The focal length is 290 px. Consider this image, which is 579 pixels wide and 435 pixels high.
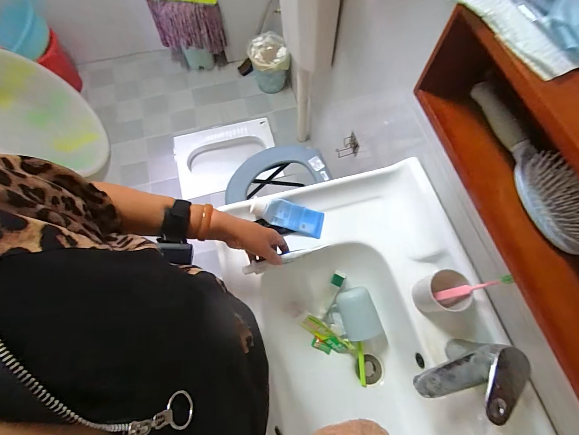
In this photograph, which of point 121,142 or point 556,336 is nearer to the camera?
point 556,336

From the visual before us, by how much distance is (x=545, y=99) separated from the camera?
0.793 feet

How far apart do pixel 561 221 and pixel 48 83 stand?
200.8 centimetres

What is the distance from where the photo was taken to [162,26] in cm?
165.1

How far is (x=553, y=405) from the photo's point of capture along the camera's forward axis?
45.2 centimetres

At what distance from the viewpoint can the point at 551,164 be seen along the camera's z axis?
12.23 inches

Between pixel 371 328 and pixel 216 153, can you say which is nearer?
pixel 371 328

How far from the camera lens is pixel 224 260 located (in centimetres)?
60.3

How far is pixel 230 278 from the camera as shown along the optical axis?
602mm

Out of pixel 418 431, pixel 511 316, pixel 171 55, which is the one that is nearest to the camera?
pixel 511 316

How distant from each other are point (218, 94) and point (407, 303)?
5.696 ft

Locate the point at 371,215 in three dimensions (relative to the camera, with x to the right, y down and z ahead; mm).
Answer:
(190, -4, 664)

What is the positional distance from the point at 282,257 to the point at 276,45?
5.178ft

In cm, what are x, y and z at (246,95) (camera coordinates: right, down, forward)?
(-27.7, -78.3, 183.8)

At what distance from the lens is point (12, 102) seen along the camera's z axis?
136.2cm

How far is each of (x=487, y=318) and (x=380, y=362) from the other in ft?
0.862

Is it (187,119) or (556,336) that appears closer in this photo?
(556,336)

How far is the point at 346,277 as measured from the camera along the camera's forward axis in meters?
0.690

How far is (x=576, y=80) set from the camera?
241 millimetres

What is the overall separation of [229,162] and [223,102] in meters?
0.414

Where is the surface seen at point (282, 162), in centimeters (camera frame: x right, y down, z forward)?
(-2.6, -21.4, 111.8)

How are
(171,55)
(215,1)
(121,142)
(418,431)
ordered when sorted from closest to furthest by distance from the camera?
(418,431) < (215,1) < (121,142) < (171,55)

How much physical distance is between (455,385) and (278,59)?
1.668m
